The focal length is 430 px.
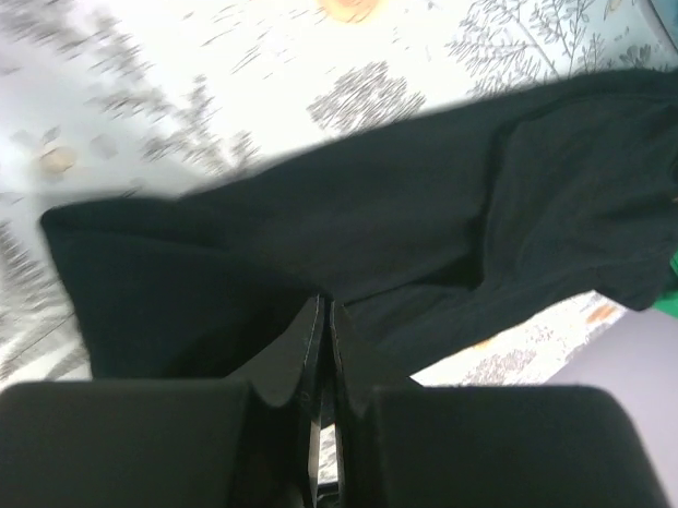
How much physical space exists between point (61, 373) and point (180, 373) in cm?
5.4

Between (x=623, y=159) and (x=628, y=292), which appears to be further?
(x=628, y=292)

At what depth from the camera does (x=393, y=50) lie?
171 millimetres

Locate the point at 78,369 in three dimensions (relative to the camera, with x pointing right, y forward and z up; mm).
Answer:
(-123, 195, -54)

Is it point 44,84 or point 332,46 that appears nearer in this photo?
point 44,84

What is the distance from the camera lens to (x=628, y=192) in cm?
31.6

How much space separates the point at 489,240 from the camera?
0.273 metres

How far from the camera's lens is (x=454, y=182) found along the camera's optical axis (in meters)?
0.234

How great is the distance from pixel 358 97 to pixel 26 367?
18.4cm

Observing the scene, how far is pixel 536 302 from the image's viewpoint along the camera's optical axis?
1.253 ft

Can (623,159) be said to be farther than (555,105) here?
Yes

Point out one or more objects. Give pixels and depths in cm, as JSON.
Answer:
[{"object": "dark cloth", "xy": [424, 210], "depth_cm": 23.3}]

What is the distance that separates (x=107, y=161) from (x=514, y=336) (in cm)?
43.6

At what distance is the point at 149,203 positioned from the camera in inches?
6.21

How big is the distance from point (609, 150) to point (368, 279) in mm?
178

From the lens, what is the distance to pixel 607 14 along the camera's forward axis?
0.715 feet

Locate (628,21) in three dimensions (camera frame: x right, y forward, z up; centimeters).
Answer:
(15.2, 22.9, 12.3)

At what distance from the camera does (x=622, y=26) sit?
0.229 metres
